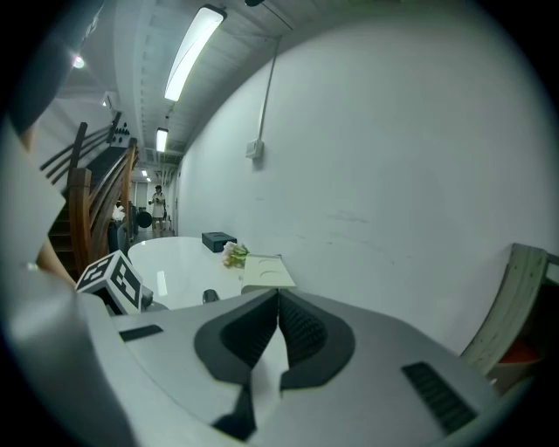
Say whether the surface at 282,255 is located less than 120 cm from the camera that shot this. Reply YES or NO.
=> YES
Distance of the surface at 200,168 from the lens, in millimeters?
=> It's roughly 1449 mm from the lens.
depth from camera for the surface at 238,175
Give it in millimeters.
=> 815 mm from the camera.
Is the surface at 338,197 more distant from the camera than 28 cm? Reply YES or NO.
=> YES
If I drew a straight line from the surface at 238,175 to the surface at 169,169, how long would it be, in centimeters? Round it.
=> ~483 cm
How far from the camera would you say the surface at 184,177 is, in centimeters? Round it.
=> About 227 cm from the camera.
